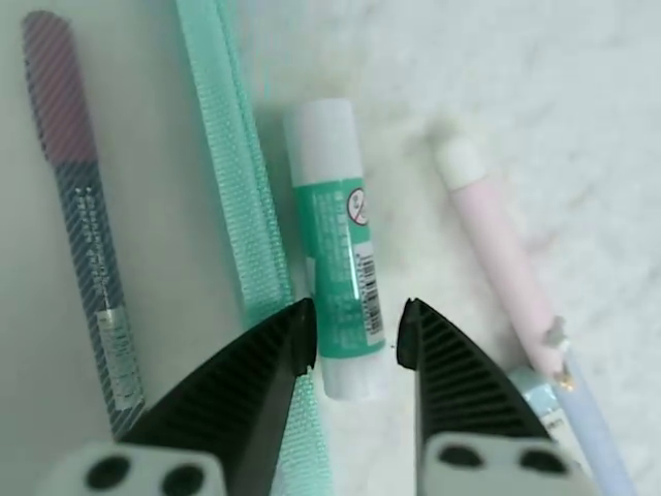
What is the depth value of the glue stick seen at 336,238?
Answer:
13.8 cm
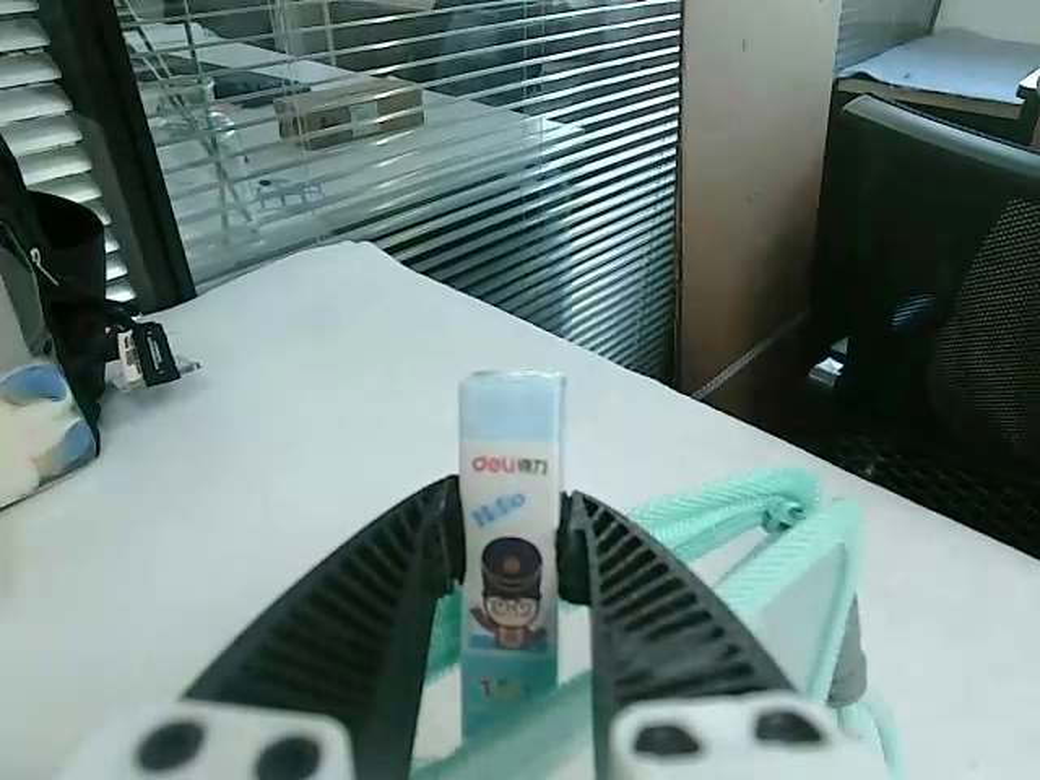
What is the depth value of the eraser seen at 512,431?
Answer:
13.3 cm
